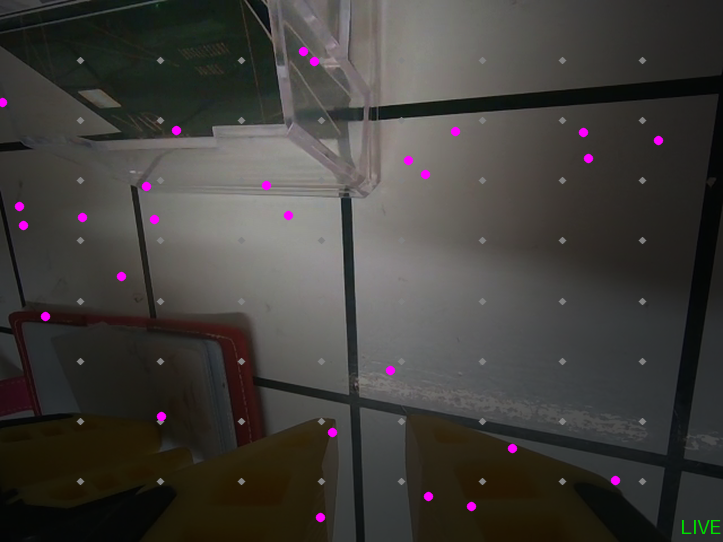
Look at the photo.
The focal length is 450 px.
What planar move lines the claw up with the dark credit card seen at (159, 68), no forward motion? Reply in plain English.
Move 5.6 centimeters left and 6.9 centimeters up to align with the dark credit card seen at (159, 68).

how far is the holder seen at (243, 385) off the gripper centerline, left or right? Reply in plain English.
From here, 4.9 centimeters left.

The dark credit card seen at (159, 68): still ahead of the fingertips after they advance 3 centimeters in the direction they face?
Yes.

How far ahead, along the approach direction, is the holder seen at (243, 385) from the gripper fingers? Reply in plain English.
Still 7.1 centimeters.

